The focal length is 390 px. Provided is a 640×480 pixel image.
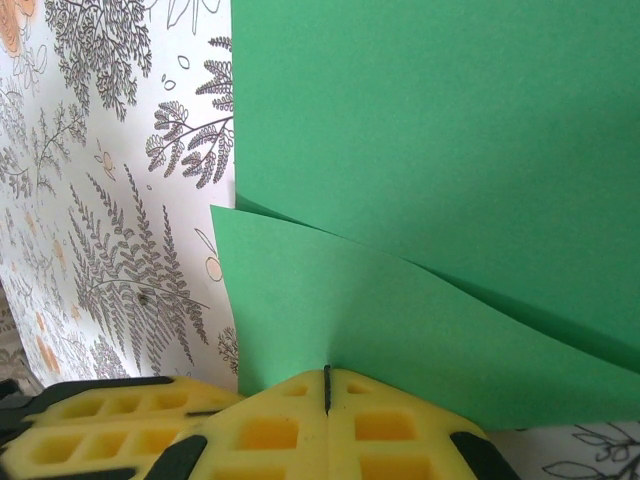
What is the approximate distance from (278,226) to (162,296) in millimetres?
83

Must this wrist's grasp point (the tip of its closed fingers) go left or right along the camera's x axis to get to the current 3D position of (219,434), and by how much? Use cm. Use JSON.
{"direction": "left", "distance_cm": 1.8}

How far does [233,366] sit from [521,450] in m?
0.088

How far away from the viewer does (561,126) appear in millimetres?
50

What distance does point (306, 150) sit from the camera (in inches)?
3.16

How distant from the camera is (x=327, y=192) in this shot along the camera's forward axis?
79 millimetres

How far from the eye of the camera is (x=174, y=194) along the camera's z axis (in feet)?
0.404

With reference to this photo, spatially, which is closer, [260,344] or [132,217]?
[260,344]

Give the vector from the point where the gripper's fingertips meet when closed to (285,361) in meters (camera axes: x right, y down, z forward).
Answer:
(-0.011, -0.003, 0.010)

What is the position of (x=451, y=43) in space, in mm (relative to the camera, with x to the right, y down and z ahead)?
(19, -28, 56)

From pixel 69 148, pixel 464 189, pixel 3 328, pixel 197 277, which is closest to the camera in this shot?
pixel 464 189

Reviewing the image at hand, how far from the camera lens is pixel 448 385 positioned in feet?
0.233

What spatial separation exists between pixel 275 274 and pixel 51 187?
0.622 ft

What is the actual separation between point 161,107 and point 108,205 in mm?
71

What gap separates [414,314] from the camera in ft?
0.238

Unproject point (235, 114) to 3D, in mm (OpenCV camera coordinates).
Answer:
(-21, -30, 93)

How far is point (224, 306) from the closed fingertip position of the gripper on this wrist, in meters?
0.044

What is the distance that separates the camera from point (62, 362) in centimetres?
33.7

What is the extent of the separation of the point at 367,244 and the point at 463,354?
1.03 inches

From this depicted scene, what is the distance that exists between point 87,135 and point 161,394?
0.110 m

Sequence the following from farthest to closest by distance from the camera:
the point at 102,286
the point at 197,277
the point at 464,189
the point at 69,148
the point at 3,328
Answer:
the point at 3,328
the point at 102,286
the point at 69,148
the point at 197,277
the point at 464,189

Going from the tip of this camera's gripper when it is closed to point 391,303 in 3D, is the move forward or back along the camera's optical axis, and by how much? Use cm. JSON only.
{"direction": "back", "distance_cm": 1.8}

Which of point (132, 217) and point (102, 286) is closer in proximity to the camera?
point (132, 217)

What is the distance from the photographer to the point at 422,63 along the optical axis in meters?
0.060

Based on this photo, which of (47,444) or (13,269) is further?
(13,269)

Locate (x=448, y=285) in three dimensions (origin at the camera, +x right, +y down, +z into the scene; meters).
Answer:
(0.021, 0.008, 0.066)

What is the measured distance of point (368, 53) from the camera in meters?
0.065
